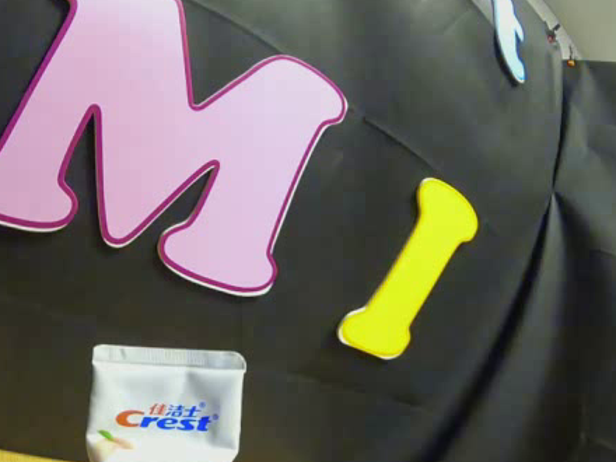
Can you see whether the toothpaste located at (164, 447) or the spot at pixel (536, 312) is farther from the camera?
spot at pixel (536, 312)
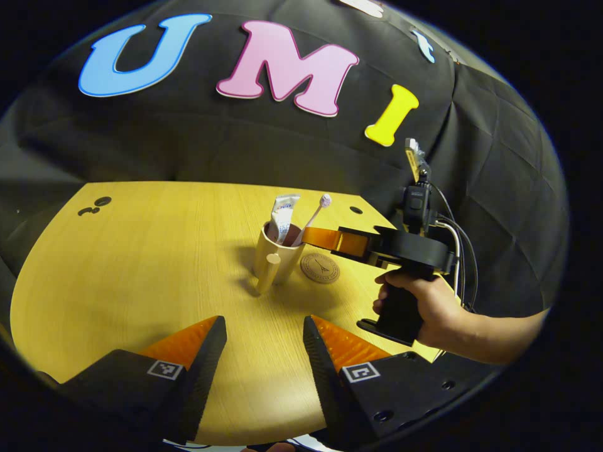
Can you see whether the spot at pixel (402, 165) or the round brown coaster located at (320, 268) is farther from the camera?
spot at pixel (402, 165)
